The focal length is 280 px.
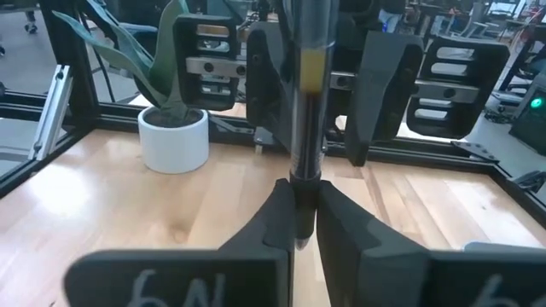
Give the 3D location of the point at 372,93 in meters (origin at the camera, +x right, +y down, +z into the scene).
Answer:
(0.044, -0.026, 0.121)

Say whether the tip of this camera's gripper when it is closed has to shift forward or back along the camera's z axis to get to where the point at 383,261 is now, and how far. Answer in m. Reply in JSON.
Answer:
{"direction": "back", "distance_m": 0.056}

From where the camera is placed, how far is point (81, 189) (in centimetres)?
35.5

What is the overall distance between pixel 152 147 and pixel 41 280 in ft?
0.615

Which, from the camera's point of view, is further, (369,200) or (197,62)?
(369,200)

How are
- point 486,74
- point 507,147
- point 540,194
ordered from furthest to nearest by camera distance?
1. point 507,147
2. point 540,194
3. point 486,74

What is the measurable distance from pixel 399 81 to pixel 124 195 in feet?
1.141

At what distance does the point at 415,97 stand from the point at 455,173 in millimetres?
405

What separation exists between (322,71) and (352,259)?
0.053 m

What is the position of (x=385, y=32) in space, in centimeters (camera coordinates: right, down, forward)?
(5.8, -6.1, 13.9)

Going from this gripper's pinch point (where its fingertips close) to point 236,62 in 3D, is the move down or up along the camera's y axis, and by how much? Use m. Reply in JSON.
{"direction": "up", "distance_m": 0.074}

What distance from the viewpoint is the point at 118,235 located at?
302 millimetres

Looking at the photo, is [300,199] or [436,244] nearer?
[300,199]

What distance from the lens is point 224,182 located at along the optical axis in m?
0.400

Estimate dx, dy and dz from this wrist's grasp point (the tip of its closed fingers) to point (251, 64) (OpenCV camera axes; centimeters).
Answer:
(-2.2, -6.7, 4.1)

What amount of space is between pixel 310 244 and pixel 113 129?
39.9 centimetres

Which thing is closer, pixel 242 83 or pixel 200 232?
pixel 242 83

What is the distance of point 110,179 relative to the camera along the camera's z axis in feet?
1.243

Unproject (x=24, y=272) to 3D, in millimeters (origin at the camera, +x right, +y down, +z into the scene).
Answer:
(-234, 113, 256)

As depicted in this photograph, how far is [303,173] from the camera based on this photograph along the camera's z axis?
0.096 metres

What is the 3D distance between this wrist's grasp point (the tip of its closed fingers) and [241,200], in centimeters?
27.2

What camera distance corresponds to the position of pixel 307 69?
3.22 inches

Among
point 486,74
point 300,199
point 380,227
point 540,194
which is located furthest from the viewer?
point 540,194

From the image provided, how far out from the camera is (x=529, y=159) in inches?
94.42

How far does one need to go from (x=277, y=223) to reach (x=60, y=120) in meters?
0.486

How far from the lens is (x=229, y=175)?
0.416 m

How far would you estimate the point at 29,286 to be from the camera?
0.245 meters
